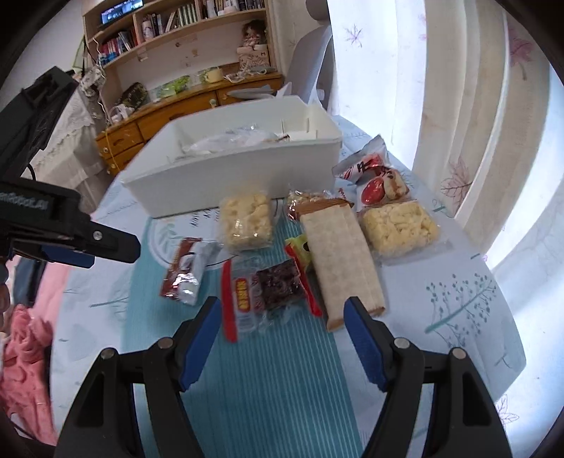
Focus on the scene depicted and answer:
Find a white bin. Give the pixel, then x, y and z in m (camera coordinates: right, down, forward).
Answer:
(229, 180), at (-0.068, -0.080, 0.262)

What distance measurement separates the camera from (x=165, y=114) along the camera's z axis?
90.2cm

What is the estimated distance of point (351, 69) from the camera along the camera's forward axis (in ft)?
1.20

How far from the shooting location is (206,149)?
12.67 inches

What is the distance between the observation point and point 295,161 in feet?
0.80

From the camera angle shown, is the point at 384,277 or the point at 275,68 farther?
the point at 275,68

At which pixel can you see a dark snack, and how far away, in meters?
(268,285), 0.197 meters

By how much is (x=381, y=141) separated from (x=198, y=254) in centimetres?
27.7

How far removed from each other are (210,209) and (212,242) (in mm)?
74

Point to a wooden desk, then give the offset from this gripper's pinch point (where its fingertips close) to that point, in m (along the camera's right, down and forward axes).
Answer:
(169, 116), offset (-0.624, -0.730, 0.792)

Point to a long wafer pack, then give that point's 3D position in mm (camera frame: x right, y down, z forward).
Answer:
(340,261), at (54, 17, 195)

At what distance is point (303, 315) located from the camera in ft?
0.63

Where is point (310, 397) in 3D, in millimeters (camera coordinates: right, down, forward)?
(23, 129, 144)

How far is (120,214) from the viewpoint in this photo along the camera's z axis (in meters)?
0.34

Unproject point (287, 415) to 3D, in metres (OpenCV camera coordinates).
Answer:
(0.004, 0.142, 0.136)

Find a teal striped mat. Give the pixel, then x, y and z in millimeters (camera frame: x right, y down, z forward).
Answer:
(268, 388), at (-12, 123, 153)

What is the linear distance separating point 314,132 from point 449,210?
0.29 meters

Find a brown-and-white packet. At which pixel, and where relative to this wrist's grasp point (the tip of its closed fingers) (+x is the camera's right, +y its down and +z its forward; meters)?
(185,273), offset (-0.108, -0.003, 0.089)

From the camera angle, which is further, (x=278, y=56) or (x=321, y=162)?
(x=278, y=56)

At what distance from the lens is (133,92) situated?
976mm

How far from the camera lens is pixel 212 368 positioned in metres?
0.17

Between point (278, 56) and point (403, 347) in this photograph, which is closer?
point (403, 347)

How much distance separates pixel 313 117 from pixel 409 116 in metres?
0.19
